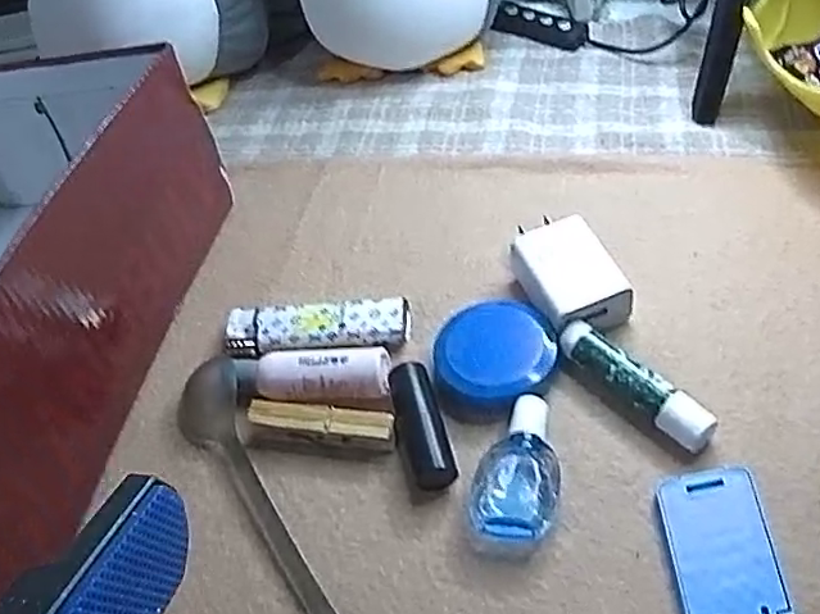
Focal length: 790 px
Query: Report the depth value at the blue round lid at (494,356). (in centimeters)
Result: 30.2 centimeters
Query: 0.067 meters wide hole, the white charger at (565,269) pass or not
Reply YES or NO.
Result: YES
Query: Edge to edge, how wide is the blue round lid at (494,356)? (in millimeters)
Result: 49 millimeters
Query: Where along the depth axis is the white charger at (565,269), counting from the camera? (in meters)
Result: 0.320 meters
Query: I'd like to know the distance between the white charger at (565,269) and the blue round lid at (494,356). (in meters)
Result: 0.047 meters
